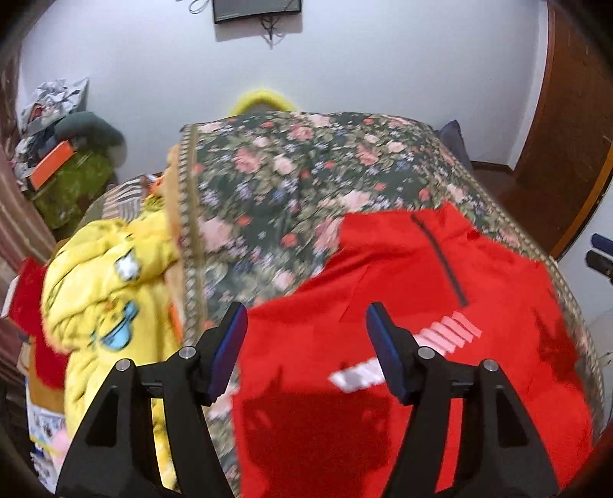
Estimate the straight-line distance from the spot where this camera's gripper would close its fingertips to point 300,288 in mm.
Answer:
205

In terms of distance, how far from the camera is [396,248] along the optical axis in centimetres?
30.2

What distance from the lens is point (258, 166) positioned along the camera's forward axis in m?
0.392

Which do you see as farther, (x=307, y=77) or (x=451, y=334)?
(x=307, y=77)

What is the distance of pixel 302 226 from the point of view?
40.5 centimetres

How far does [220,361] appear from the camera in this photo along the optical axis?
0.076 m

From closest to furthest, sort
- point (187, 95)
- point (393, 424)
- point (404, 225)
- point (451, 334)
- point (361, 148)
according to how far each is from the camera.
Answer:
point (393, 424) < point (451, 334) < point (404, 225) < point (361, 148) < point (187, 95)

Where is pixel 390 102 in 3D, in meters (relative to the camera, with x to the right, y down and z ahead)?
(0.474, -0.824, 1.085)

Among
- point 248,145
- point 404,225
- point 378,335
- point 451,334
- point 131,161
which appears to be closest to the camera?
point 378,335

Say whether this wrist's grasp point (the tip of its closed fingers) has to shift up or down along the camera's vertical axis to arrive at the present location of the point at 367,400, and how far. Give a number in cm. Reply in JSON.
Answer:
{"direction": "down", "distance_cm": 11.7}

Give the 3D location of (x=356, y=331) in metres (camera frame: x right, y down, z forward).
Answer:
(0.059, 0.101, 0.264)

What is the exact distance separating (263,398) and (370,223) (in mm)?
271

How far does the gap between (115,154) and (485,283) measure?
67.01 inches

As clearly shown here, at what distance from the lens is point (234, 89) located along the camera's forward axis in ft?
3.079

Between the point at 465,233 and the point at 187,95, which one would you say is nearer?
the point at 465,233

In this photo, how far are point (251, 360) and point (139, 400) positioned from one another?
0.238 m

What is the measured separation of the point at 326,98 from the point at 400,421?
1299 mm

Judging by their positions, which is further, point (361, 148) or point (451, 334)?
point (361, 148)

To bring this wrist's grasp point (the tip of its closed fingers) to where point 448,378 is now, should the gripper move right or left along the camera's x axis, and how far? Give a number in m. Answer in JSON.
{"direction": "right", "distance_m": 0.047}

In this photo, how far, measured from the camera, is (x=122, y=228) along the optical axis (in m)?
0.322

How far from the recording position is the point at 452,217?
1.047ft

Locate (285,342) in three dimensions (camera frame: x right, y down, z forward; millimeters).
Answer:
(-28, 122, 284)

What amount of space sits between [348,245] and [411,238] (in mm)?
91

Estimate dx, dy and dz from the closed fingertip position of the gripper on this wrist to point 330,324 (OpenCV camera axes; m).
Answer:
(0.030, 0.064, 0.161)

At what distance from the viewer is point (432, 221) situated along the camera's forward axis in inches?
12.71

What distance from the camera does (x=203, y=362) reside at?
0.232 ft

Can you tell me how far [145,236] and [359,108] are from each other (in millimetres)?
1227
